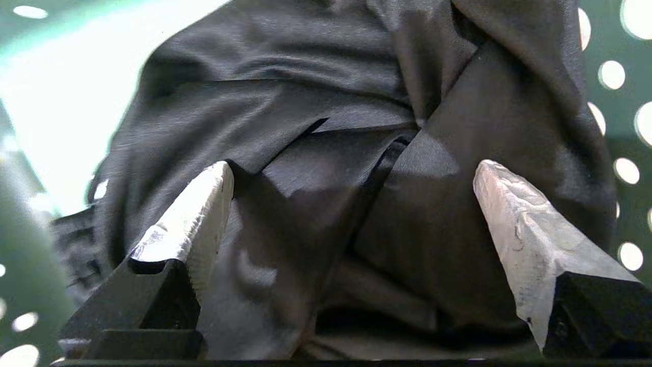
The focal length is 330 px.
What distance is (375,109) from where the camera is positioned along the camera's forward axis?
0.430ft

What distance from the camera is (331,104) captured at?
0.13 m

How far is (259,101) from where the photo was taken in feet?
0.44

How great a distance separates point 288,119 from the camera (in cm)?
13.1

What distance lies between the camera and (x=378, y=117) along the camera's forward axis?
0.429 feet

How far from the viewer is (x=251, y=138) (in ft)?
0.43

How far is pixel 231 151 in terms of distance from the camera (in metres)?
0.13

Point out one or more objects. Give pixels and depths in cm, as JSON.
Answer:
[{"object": "clothes", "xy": [326, 102], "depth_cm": 13.1}]

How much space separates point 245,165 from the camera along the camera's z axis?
13.1 cm
